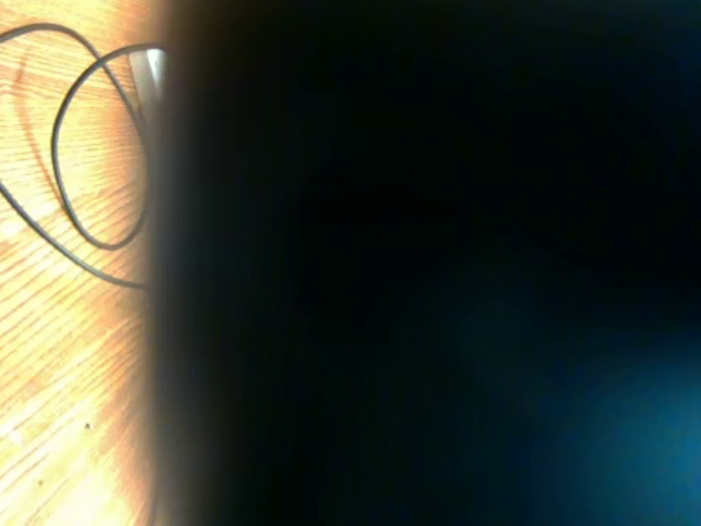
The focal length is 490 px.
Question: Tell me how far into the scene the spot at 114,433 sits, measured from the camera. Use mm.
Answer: 408

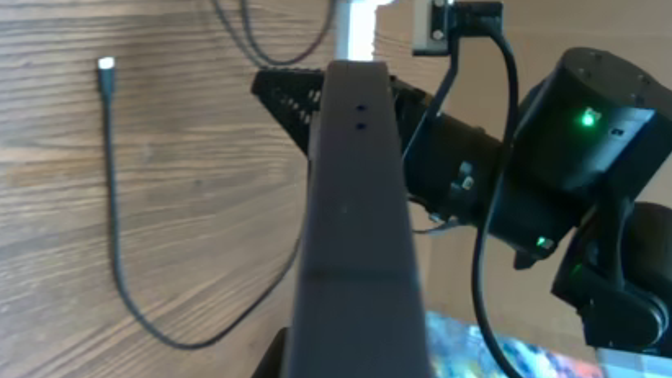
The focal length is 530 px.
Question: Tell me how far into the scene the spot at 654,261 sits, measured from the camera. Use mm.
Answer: 302

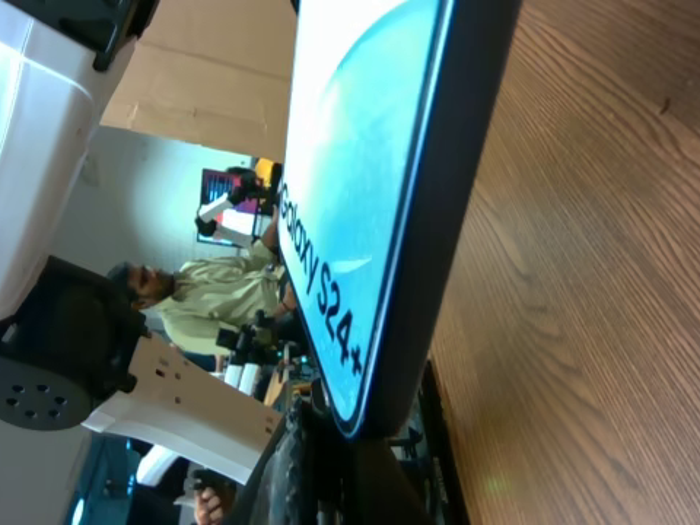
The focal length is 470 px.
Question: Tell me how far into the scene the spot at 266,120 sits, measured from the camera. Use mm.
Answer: 785

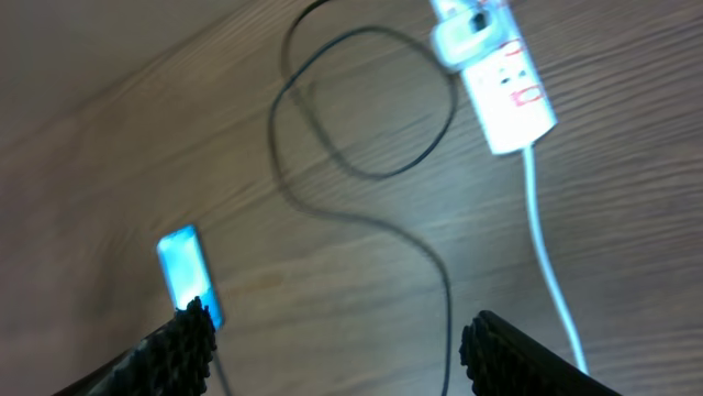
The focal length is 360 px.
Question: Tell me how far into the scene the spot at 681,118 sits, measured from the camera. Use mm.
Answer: 338

